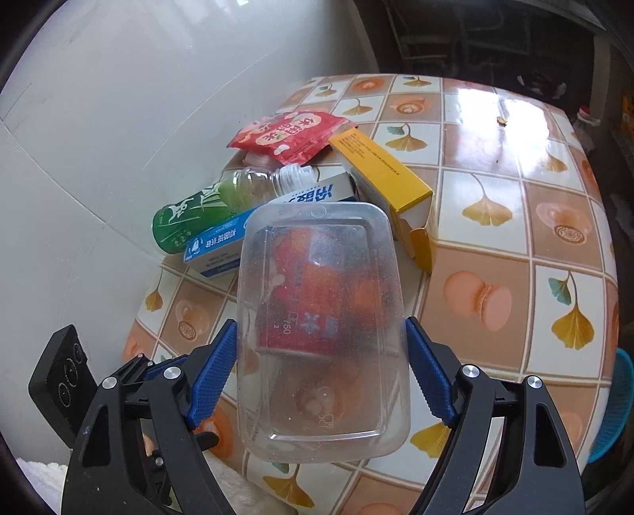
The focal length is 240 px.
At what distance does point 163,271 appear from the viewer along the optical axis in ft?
1.049

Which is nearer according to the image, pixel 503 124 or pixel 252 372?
pixel 252 372

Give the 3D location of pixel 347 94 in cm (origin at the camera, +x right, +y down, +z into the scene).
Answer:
(4.4, -32.6, 39.5)

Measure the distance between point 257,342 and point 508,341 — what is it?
17.6 cm

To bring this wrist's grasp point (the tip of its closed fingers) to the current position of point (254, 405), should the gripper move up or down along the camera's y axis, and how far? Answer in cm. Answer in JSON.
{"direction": "down", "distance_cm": 2.6}

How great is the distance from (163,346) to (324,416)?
0.282 metres

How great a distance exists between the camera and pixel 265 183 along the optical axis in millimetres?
249

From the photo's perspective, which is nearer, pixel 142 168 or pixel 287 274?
pixel 287 274

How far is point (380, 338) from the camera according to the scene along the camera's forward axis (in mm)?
104

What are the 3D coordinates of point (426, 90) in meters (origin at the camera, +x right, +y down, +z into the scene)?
(0.177, -0.294, 0.319)

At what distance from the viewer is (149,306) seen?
0.977 feet

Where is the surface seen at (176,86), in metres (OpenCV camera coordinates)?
(-0.264, -0.310, 0.289)

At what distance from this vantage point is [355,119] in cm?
33.8

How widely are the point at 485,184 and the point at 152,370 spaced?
1.275 feet

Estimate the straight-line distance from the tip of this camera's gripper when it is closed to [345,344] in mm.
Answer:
28

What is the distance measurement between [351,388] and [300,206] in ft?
0.307

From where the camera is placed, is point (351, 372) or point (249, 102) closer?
point (351, 372)

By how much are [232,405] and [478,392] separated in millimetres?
218

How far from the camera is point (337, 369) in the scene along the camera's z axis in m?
0.098

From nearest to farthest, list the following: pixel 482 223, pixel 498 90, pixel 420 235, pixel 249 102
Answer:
pixel 420 235 < pixel 482 223 < pixel 498 90 < pixel 249 102

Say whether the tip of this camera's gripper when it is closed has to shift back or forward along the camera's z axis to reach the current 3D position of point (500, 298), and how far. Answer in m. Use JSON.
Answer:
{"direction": "forward", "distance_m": 0.028}

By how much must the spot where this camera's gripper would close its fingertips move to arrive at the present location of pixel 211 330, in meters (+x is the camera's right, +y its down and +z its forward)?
(-0.129, 0.041, 0.117)

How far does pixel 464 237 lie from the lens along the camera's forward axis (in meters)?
0.193

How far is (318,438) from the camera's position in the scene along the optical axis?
0.084 m

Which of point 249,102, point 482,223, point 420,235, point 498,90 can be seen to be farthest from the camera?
point 249,102

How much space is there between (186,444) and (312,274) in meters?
0.089

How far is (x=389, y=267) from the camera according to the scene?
117 mm
